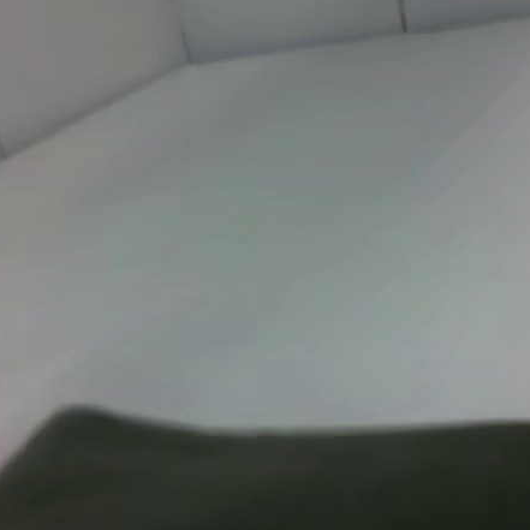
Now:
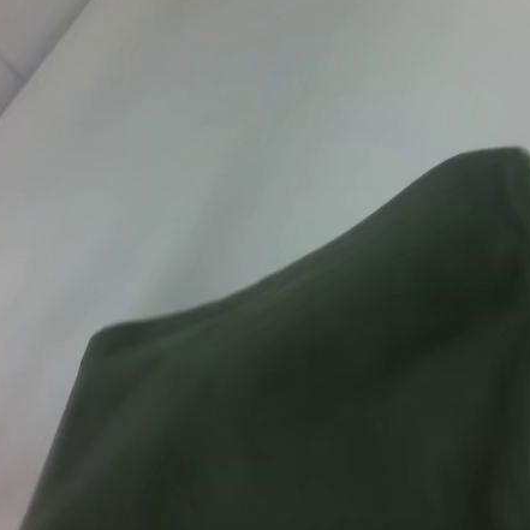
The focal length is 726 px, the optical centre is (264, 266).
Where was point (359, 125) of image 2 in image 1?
[379, 308]
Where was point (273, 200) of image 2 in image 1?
[262, 355]
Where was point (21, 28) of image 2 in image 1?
[24, 106]
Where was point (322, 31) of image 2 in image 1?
[347, 206]
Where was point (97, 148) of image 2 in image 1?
[66, 241]
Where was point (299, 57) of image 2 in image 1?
[318, 221]
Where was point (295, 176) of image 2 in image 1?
[293, 337]
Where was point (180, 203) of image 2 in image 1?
[148, 326]
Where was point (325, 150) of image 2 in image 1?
[334, 321]
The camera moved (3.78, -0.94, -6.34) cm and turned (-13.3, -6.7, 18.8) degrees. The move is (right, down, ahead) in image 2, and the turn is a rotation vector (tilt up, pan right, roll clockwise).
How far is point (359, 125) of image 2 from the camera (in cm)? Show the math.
Match in image 1: (379, 308)
Lens distortion: small
Without the rotation = (379, 308) rotated by (13.3, 6.7, -18.8) degrees = (450, 84)
Shift in x = 450 - 359 = 91 px
Pixels from centre = 450 - 264 = 186 px
Depth = (focal length * move right - pixels from centre * move ahead) / shift = (726 * 3.78 - 186 * (-6.34)) / 91 = (2744.28 - (-1179.24)) / 91 = 3923.52 / 91 = 43.1 cm
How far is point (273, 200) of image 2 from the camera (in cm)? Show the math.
Match in image 1: (262, 355)
Lens distortion: small
Without the rotation = (262, 355) rotated by (13.3, 6.7, -18.8) degrees = (347, 170)
Shift in x = 347 - 273 = 74 px
Pixels from centre = 347 - 264 = 83 px
Depth = (focal length * move right - pixels from centre * move ahead) / shift = (726 * 3.78 - 83 * (-6.34)) / 74 = (2744.28 - (-526.22)) / 74 = 3270.5 / 74 = 44.2 cm
